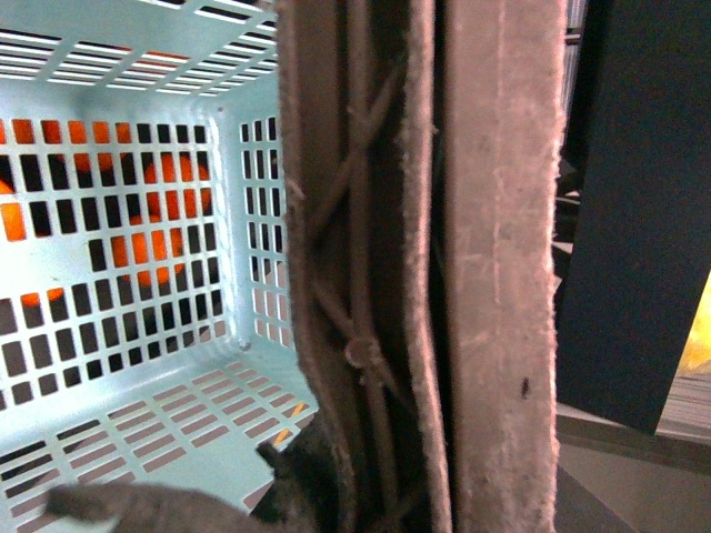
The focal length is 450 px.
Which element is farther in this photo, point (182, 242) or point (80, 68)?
point (182, 242)

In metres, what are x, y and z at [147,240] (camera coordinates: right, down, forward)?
(-0.154, -0.024, 0.327)

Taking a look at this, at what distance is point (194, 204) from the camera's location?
1.138ft

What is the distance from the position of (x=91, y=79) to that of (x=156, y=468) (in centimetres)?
23.3

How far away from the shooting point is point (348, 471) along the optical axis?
0.271ft

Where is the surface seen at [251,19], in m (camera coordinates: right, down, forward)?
(-0.048, -0.118, 0.205)

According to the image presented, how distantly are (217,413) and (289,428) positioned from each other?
0.056 metres

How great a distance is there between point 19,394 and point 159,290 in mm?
109

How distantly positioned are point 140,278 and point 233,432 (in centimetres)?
13.4

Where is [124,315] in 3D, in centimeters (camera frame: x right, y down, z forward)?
(-16.9, 3.2, 32.4)

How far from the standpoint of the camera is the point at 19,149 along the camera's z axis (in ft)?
0.851

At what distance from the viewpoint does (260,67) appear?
0.891 ft

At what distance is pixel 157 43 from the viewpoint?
0.217 metres

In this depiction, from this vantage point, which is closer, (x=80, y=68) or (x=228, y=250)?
(x=80, y=68)

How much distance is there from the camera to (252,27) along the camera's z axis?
0.212 meters

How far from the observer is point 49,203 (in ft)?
0.908

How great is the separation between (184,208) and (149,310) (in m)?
0.083

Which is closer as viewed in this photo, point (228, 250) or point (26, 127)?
point (26, 127)

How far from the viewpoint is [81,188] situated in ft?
0.944

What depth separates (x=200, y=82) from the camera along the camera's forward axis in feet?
0.949

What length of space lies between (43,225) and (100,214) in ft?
0.111
